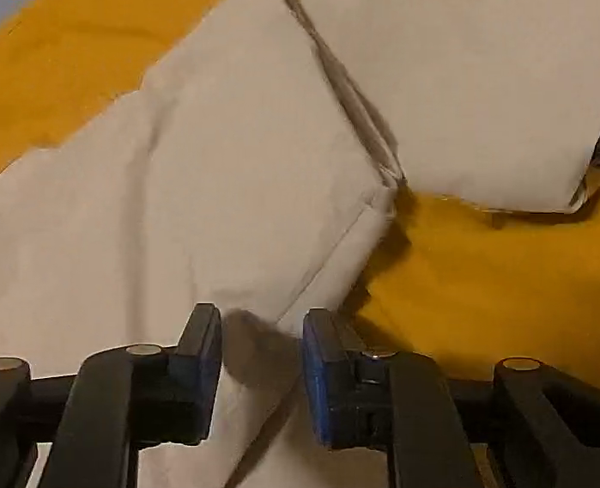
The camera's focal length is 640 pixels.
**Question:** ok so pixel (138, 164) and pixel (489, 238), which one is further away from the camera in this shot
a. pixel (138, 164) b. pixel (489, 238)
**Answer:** a. pixel (138, 164)

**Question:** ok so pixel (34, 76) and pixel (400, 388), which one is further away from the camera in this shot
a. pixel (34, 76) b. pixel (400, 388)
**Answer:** a. pixel (34, 76)

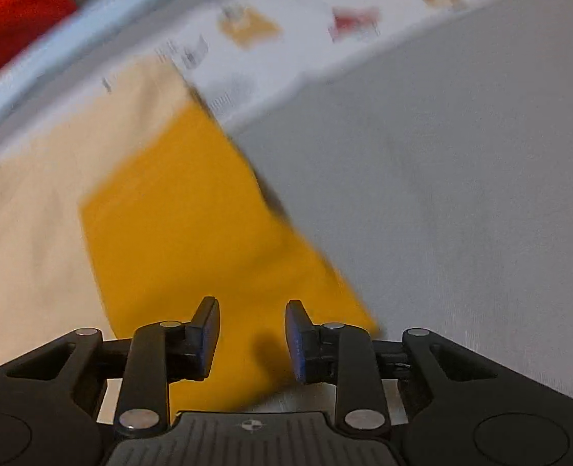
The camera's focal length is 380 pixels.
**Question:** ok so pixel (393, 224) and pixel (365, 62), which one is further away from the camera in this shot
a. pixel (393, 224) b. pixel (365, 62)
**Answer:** b. pixel (365, 62)

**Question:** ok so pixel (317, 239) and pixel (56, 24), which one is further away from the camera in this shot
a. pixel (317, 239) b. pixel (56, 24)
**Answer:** b. pixel (56, 24)

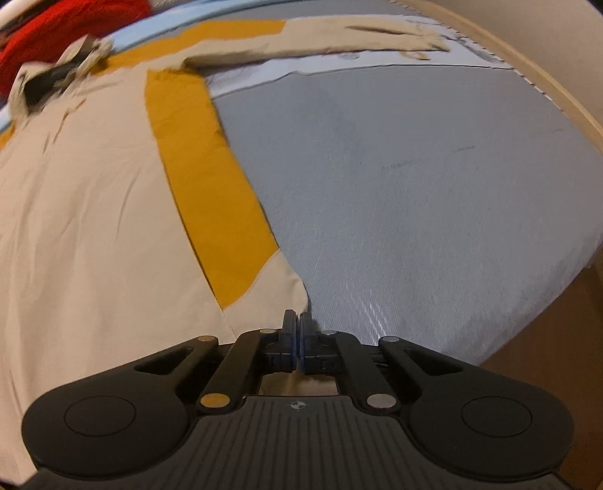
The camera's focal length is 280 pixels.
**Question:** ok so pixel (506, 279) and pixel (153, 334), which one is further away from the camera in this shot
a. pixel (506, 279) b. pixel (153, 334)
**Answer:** a. pixel (506, 279)

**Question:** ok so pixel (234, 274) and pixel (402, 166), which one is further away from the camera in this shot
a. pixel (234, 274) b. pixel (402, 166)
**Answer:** b. pixel (402, 166)

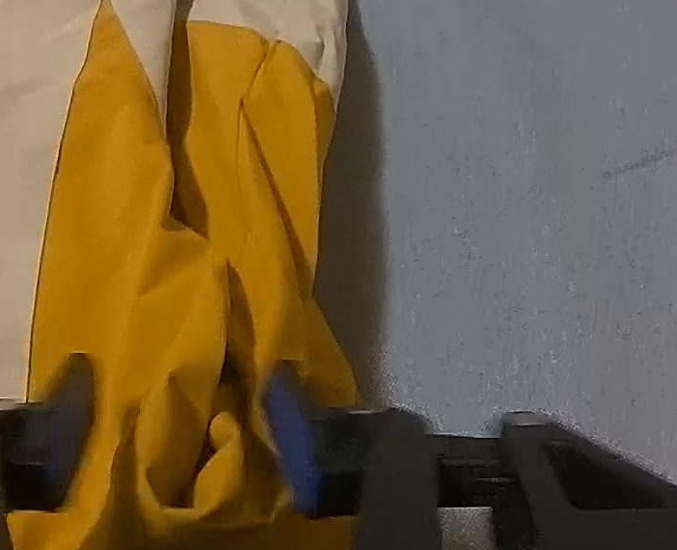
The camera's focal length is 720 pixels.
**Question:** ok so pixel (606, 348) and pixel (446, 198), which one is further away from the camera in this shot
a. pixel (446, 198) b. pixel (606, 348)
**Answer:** a. pixel (446, 198)

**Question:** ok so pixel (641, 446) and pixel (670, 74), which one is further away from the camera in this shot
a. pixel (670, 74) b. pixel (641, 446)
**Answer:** a. pixel (670, 74)

